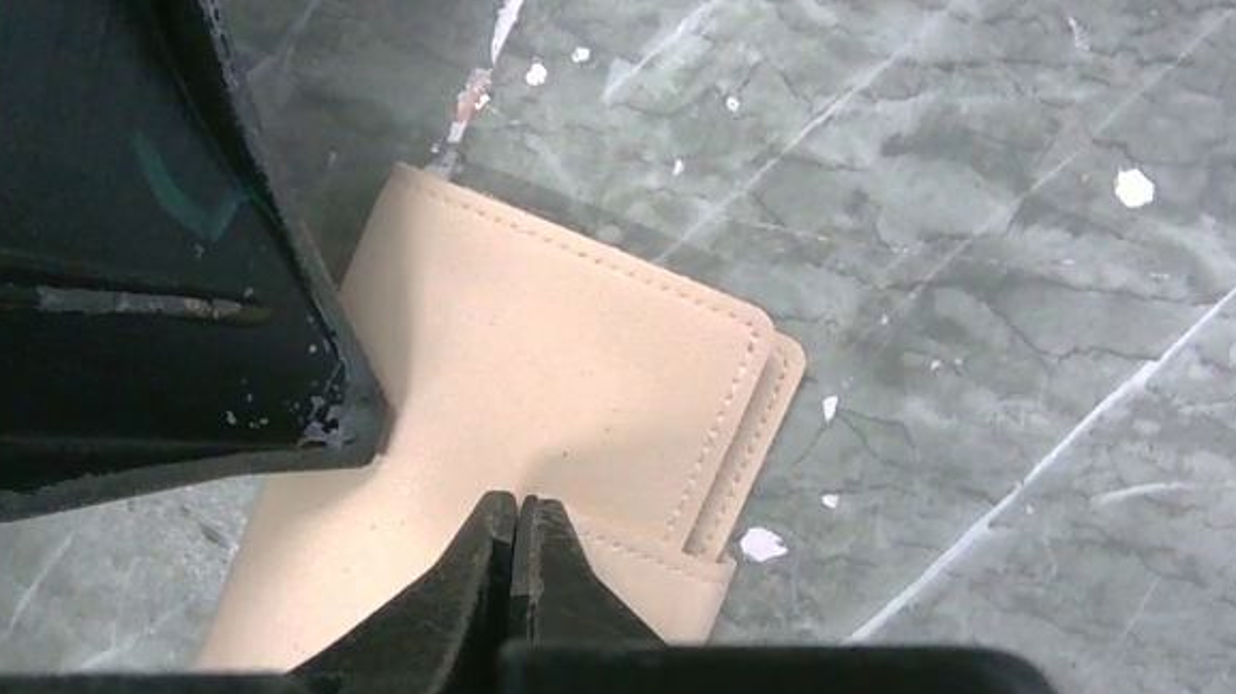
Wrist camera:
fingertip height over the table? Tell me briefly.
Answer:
The drop is 2.7 centimetres.
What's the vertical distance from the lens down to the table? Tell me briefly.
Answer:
It's 17.4 centimetres up.
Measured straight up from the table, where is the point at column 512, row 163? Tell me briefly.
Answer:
Its height is 0.0 centimetres.
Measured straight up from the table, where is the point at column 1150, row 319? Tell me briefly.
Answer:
It's 0.0 centimetres up.
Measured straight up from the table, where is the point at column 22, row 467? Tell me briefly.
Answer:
It's 7.2 centimetres up.
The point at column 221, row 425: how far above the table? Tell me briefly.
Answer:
Its height is 4.7 centimetres.
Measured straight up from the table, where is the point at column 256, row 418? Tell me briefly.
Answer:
Its height is 4.2 centimetres.
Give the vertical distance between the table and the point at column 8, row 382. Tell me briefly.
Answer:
It's 7.2 centimetres up.
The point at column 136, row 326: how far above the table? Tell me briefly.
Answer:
It's 6.1 centimetres up.
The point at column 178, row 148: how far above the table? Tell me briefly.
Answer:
Its height is 6.2 centimetres.
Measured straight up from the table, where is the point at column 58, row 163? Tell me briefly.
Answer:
Its height is 7.3 centimetres.
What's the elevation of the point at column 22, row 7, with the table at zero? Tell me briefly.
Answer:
Its height is 8.1 centimetres.
